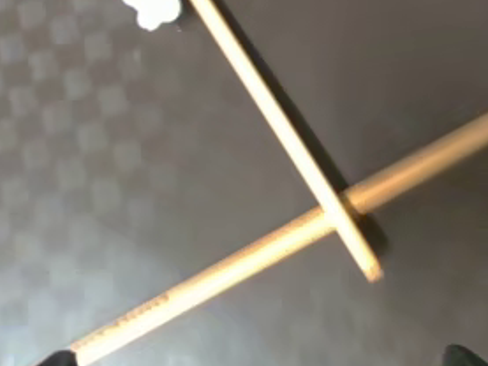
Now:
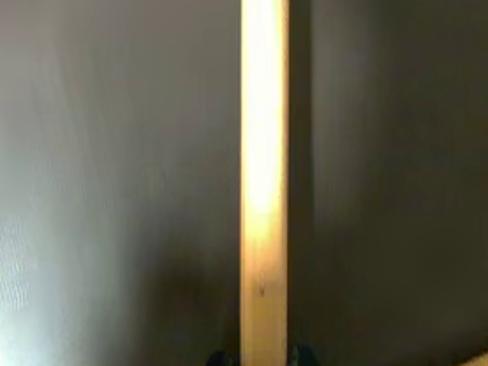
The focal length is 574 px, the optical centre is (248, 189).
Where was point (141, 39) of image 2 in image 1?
[245, 94]
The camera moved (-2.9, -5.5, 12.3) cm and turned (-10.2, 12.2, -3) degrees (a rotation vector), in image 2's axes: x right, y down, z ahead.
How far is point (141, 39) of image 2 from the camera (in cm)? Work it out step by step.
Match in image 1: (245, 94)
Lens distortion: small
Without the rotation = (245, 94) rotated by (10.2, -12.2, 3) degrees = (126, -23)
Parallax in y = -23 - 39 = -62 px
Pixels from centre = -23 - 189 = -212 px
Depth = (focal length × move down - pixels from centre × move ahead) / parallax = (574 × (-5.5) - (-212) × 12.3) / (-62) = (-3157 - (-2607.6)) / (-62) = -549.4 / (-62) = 8.9 cm
